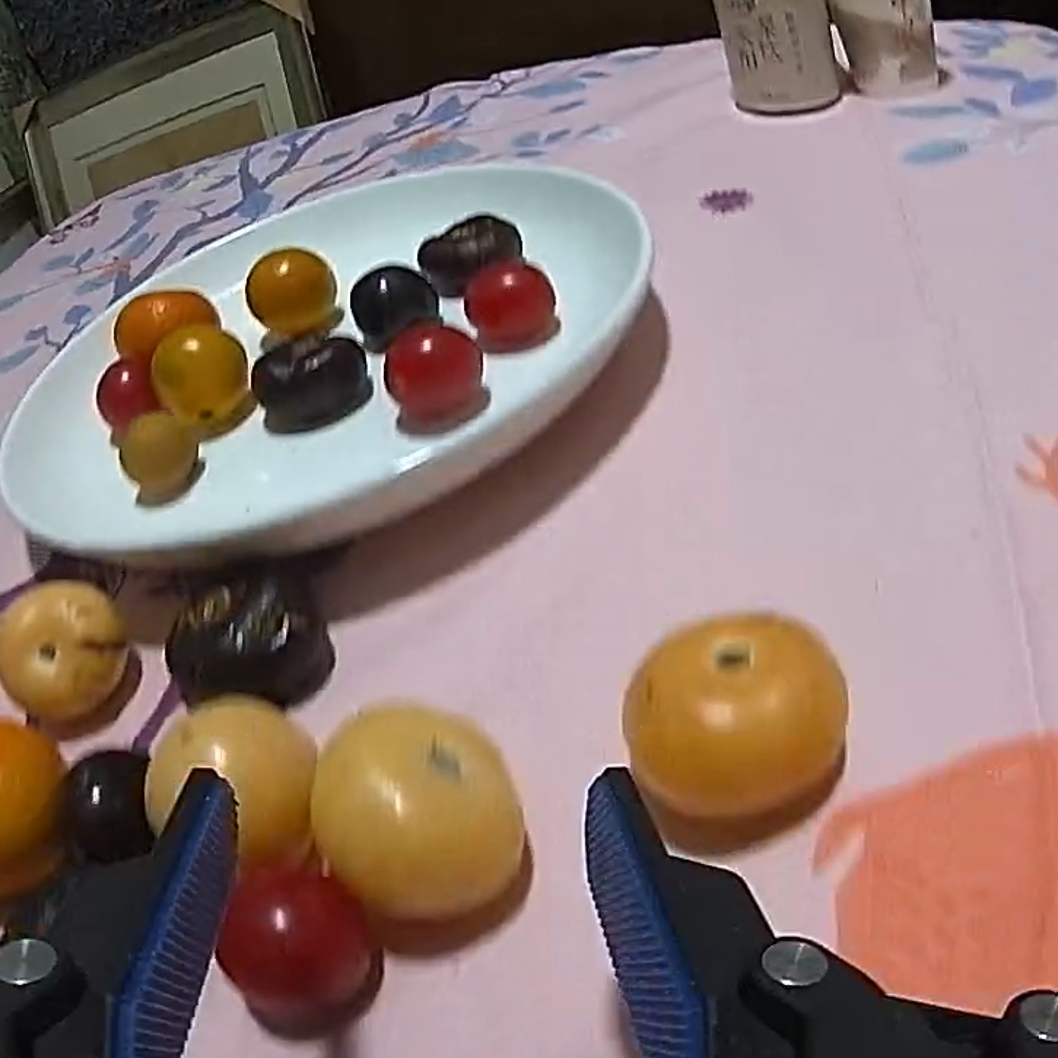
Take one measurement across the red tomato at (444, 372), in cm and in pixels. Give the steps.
Actual span: about 3.0 cm
Edge pixels: (384, 372), (482, 372)
Span in pixels = 482 - 384 = 98 px
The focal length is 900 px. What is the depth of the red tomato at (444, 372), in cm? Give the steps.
Depth = focal length * actual span / span in pixels = 900 * 3.0 / 98 = 27.6 cm
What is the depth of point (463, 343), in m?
0.270
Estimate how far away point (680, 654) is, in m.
0.166
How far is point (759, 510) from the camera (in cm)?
22.4
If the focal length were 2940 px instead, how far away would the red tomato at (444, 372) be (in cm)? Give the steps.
Depth = focal length * actual span / span in pixels = 2940 * 3.0 / 98 = 90.0 cm
